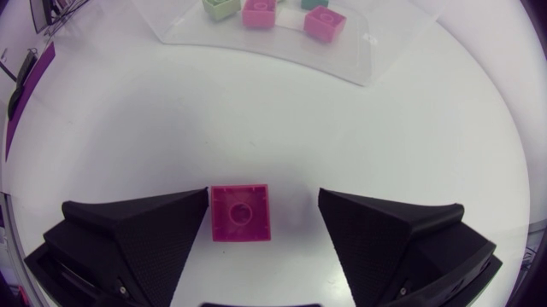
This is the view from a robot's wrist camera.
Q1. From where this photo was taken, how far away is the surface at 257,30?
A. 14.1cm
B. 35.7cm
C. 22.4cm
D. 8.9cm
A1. A.

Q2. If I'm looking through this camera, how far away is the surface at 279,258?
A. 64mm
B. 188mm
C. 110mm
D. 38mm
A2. C.

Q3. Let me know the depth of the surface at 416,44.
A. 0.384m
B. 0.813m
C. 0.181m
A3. C.

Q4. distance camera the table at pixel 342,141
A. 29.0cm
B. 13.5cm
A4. B.

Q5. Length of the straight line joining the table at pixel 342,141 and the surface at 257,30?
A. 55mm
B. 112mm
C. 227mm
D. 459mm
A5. B.

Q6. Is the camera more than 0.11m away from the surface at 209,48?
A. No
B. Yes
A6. B.

